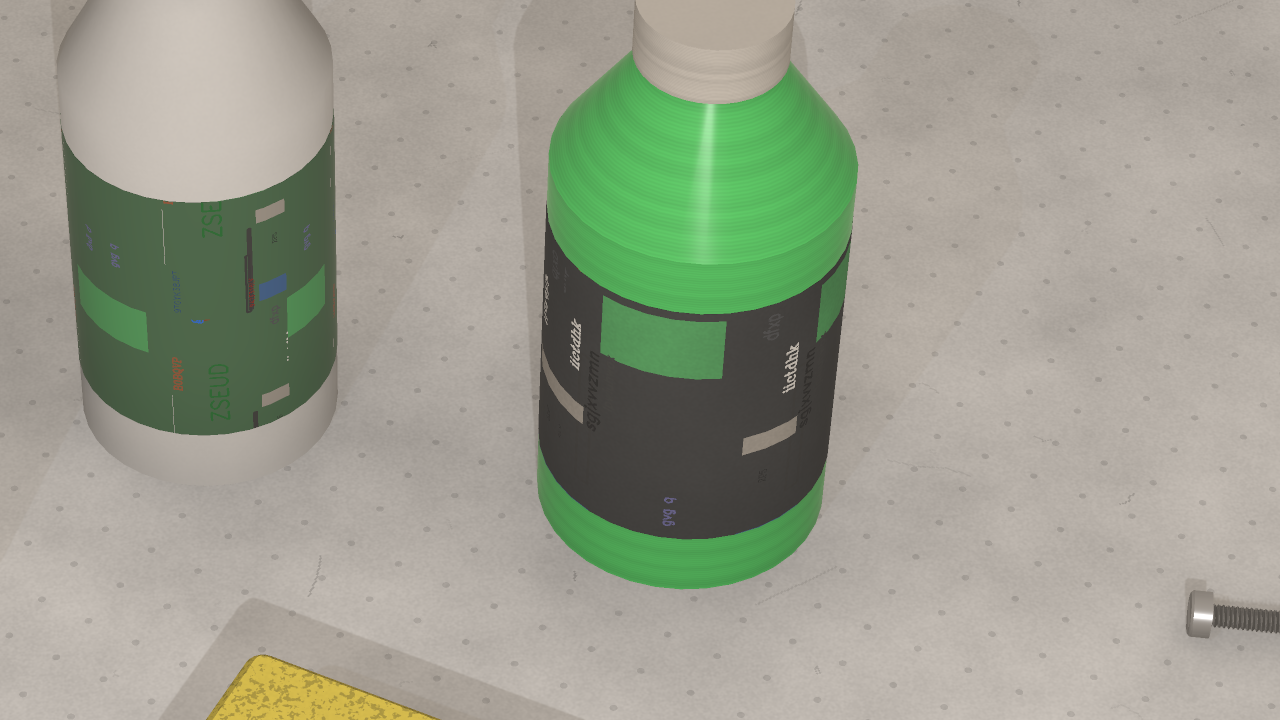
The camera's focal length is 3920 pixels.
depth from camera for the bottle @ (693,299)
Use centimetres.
74.5
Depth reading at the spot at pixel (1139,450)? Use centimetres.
83.6
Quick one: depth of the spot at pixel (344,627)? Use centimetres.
79.0
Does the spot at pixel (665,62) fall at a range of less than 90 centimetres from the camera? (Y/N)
Y.
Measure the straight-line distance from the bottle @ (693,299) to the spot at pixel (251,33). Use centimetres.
9.9
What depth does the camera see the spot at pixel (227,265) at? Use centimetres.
77.4
